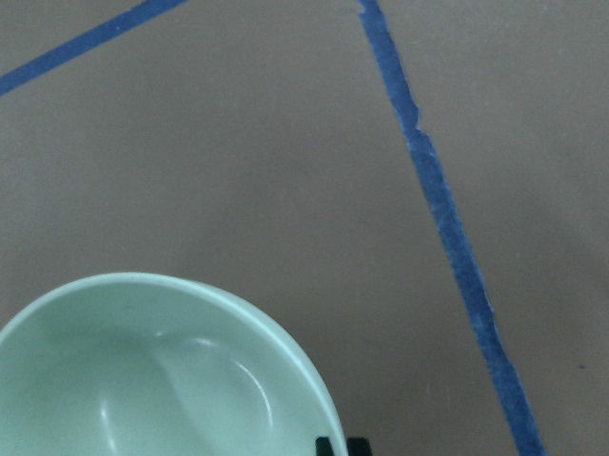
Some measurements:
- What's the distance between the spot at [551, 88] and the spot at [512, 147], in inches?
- It comes to 1.1in.
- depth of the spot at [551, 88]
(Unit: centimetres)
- It's 17.0cm away.
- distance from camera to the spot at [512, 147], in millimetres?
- I'd say 173mm.
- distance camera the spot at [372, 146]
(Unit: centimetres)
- Roughly 18.5cm from the viewpoint.
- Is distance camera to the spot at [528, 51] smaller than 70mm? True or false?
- false
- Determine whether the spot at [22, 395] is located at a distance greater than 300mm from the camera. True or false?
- false
